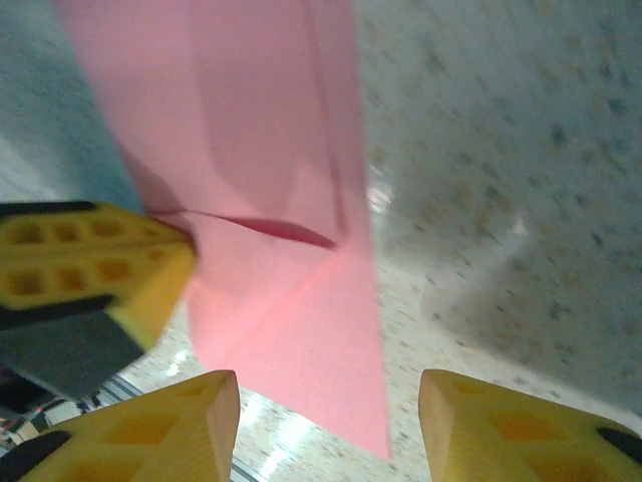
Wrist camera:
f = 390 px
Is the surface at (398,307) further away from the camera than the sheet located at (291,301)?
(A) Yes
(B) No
B
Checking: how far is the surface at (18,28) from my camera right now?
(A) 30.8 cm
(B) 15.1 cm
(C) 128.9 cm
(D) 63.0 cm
B
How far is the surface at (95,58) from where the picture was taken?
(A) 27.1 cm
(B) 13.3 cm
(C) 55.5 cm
B
